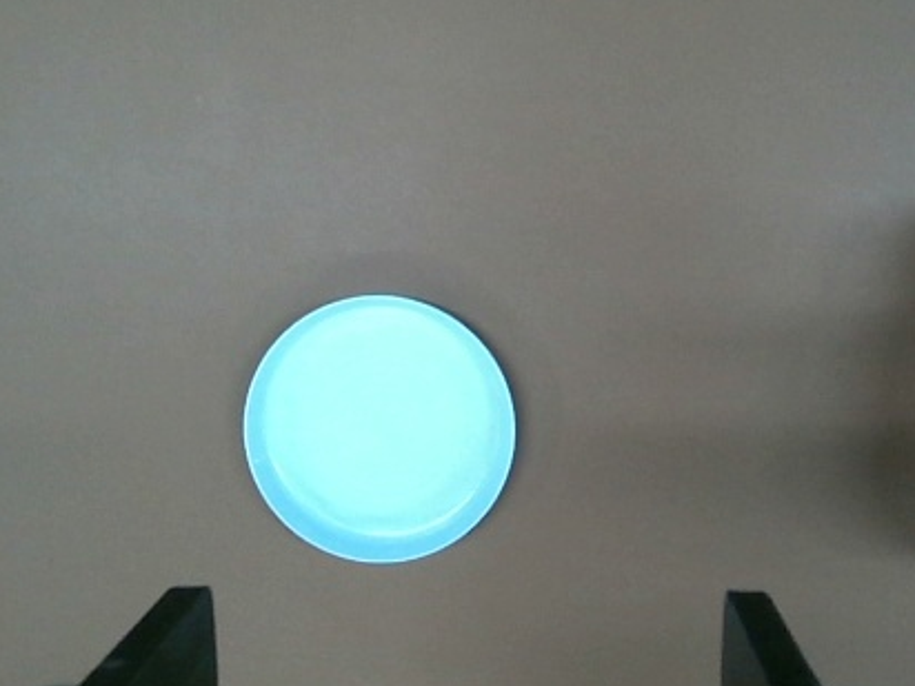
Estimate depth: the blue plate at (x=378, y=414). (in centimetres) 60.4 centimetres or so.
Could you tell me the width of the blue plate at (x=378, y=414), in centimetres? Probably around 18.7 centimetres.
